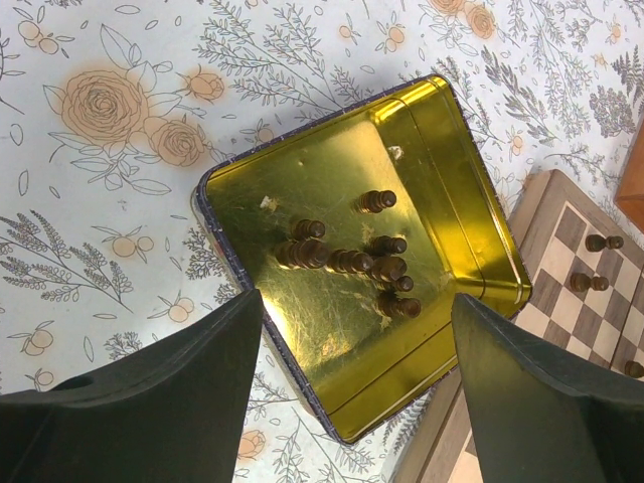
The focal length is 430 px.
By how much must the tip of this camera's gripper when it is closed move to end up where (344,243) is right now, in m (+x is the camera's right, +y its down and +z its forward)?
(0.003, -0.019, 0.143)

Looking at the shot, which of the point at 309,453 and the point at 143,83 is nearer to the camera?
the point at 143,83

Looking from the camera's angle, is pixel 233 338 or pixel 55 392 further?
pixel 233 338

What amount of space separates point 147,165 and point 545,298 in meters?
0.303

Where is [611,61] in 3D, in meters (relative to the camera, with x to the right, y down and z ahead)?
(0.293, -0.182, 0.408)

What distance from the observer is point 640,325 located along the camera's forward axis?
0.375m

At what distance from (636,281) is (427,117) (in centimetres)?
27.1

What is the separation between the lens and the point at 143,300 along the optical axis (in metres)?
0.251

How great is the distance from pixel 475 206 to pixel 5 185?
270mm

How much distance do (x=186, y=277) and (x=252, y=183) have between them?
0.221 ft

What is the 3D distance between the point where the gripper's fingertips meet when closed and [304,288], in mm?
132

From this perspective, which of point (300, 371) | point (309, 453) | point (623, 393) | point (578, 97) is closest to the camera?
point (623, 393)

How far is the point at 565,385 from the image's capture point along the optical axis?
0.068 meters

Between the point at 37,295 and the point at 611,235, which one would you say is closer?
the point at 37,295

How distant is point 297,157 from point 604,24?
363mm

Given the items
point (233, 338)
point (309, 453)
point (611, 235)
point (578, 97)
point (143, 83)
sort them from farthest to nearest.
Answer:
point (578, 97)
point (611, 235)
point (309, 453)
point (143, 83)
point (233, 338)

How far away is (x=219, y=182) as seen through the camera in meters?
0.264

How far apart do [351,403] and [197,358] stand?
0.671 feet

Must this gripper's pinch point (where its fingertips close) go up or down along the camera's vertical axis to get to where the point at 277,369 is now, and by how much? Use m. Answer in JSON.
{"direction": "down", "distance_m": 0.060}

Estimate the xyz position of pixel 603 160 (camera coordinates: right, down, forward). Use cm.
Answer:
(27.8, -8.0, 40.0)

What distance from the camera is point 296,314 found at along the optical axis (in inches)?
10.87

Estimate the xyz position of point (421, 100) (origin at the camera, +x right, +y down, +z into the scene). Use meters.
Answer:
(0.065, -0.093, 0.279)

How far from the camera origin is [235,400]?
0.120 meters

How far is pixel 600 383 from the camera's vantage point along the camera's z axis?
0.222ft

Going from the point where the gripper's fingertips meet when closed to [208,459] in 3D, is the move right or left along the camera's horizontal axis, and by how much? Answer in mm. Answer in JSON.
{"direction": "left", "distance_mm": 39}

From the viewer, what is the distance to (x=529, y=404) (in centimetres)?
7.8

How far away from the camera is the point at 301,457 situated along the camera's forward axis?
278 mm
